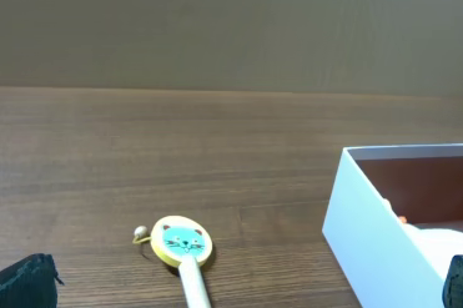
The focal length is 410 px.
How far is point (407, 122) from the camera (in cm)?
60.6
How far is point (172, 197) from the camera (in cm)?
39.4
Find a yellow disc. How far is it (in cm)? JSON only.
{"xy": [181, 238], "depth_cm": 32.4}
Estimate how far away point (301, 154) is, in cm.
49.2
